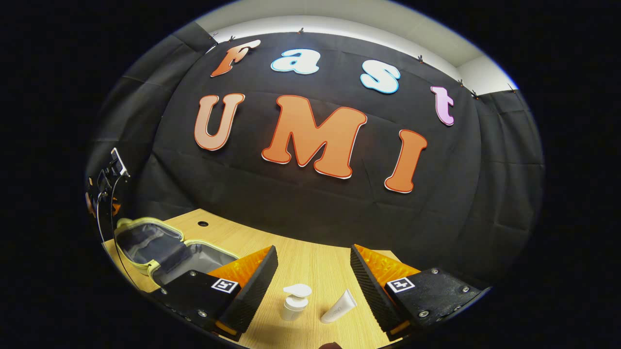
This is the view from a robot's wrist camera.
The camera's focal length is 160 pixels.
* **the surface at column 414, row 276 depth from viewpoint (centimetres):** 6.4
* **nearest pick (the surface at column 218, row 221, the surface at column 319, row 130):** surface at column 319, row 130
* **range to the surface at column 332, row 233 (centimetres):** 66.2
